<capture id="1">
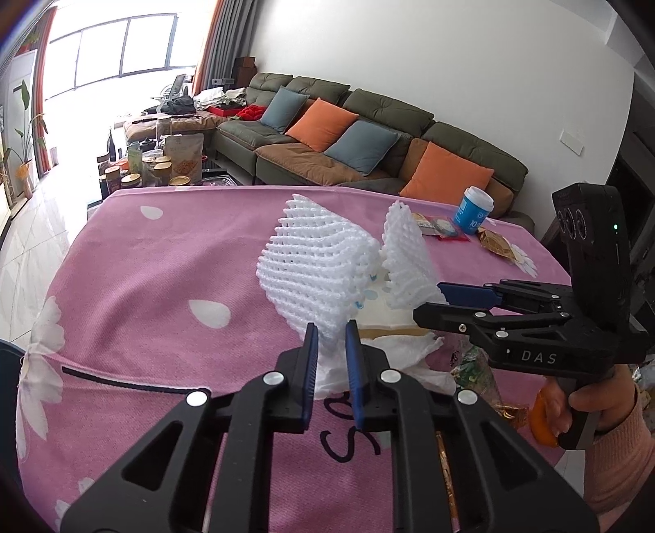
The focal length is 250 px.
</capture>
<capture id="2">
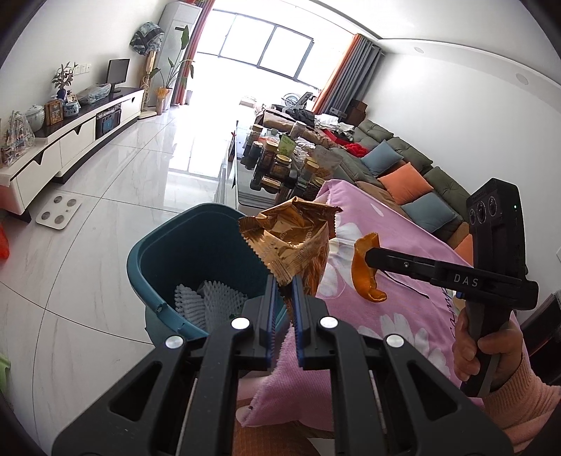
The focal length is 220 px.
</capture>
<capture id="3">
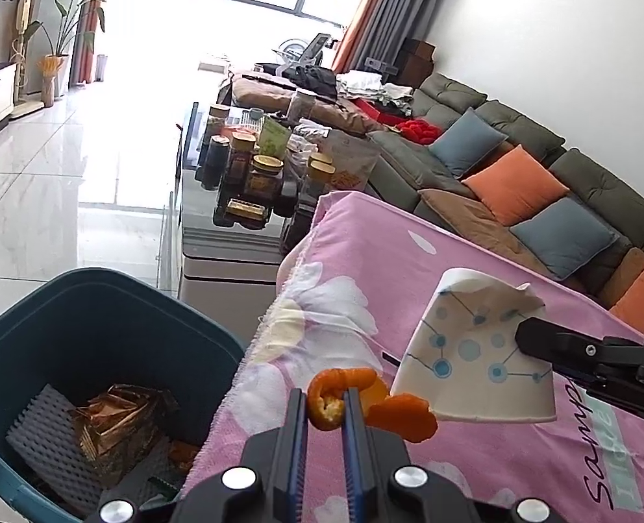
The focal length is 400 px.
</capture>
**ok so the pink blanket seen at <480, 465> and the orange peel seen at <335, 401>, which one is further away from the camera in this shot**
the pink blanket

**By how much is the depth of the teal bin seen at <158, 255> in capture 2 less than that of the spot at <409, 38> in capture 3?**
289.1 cm

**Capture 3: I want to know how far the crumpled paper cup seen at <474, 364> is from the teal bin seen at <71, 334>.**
28.8 cm

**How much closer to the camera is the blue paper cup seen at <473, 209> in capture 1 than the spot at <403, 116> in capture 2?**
187.5 cm

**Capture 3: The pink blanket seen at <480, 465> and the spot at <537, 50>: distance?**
274.8 cm

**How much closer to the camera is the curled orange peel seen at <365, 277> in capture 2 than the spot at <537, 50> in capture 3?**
188.2 cm

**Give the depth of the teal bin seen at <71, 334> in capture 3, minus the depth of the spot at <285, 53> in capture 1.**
-174.0 cm

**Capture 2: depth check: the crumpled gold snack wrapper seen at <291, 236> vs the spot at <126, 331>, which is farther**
the spot at <126, 331>

